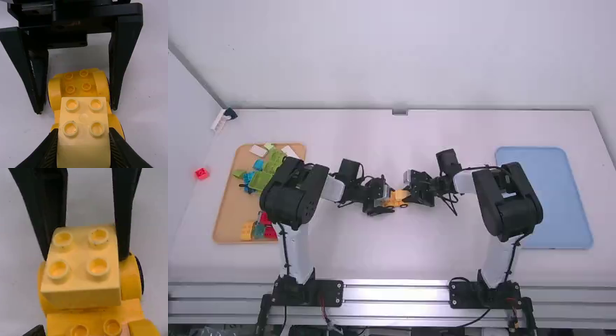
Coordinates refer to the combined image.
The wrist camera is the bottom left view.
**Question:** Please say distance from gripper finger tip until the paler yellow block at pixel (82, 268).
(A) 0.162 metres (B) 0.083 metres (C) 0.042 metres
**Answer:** (C)

